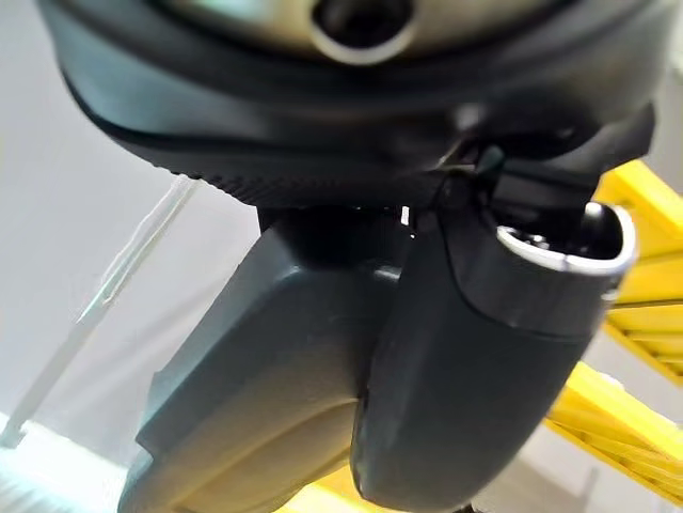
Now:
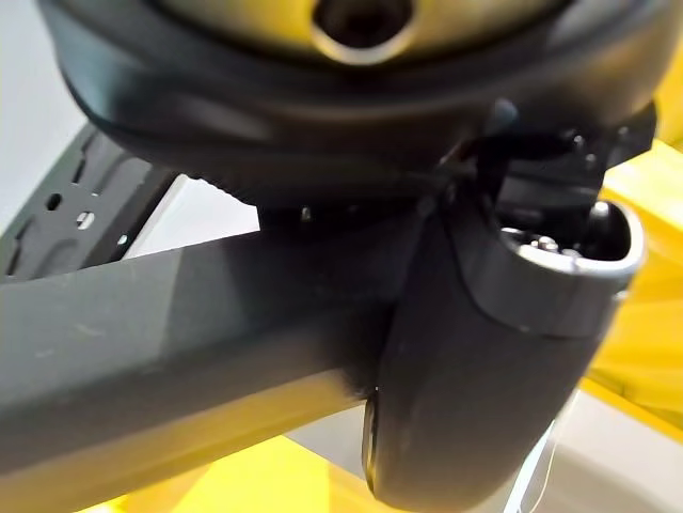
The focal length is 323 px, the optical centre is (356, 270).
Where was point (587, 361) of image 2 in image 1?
on the gripper
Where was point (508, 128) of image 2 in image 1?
on the gripper
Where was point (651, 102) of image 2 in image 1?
on the gripper
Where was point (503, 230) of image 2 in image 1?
on the gripper
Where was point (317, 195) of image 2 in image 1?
on the gripper
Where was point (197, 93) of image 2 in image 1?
on the gripper
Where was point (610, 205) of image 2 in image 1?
on the gripper
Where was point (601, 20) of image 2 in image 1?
on the gripper
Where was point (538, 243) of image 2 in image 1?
on the gripper
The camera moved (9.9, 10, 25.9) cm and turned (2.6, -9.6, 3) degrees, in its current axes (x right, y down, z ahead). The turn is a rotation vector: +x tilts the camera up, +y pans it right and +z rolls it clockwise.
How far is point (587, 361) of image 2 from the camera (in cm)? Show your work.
In image 1: it moves with the camera, so can't triangulate
Estimated depth ≈ 6.3 cm
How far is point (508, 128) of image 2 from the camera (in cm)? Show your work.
In image 1: it moves with the camera, so can't triangulate
Estimated depth ≈ 5.1 cm
